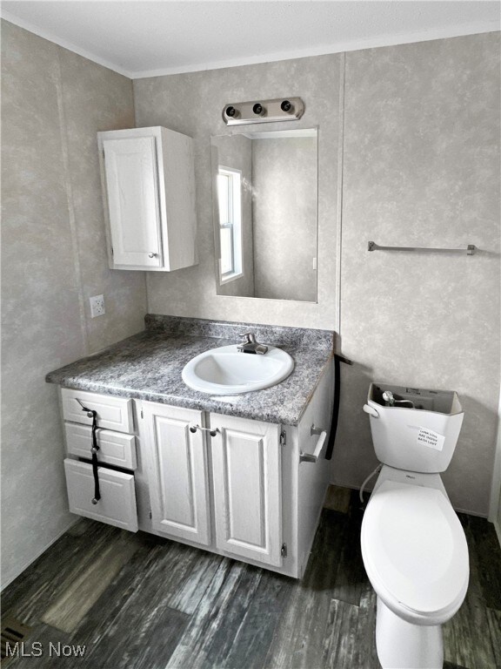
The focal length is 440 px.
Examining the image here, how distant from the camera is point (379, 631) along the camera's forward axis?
4.83 feet

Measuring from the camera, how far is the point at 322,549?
1931 millimetres

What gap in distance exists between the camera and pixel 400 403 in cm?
201

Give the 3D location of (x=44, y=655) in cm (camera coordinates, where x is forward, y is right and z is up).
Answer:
(149, -70, -110)

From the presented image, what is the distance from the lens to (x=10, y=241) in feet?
5.40

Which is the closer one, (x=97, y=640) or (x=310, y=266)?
(x=97, y=640)

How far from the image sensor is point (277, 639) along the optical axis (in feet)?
5.00

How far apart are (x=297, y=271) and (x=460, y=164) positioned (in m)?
0.82

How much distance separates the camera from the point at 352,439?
225 cm

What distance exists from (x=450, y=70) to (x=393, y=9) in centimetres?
36

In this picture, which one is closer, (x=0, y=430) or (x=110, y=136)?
(x=0, y=430)

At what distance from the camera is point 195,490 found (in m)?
1.75

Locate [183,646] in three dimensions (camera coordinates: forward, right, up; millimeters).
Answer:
(1509, -231, -1081)

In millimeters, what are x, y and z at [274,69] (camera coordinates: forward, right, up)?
(1978, 109, 1204)

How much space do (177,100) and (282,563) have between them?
217 centimetres

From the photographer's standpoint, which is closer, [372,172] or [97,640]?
[97,640]

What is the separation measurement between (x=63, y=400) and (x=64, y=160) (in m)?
1.04

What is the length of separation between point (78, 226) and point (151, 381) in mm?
797

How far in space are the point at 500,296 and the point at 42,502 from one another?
217 cm

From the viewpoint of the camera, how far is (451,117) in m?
1.77

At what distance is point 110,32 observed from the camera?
175 centimetres
